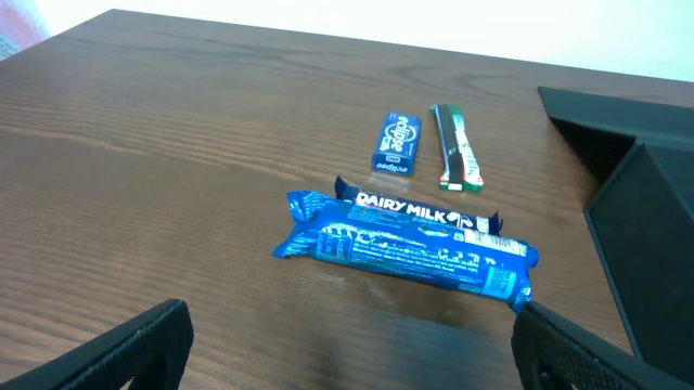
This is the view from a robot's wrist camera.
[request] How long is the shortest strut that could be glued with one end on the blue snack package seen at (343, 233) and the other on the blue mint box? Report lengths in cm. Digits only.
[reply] 8.9
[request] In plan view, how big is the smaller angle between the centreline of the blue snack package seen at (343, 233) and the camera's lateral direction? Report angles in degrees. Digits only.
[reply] 15
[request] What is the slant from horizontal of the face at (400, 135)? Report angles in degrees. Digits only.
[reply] 4
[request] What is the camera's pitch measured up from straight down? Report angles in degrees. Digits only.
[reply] 45
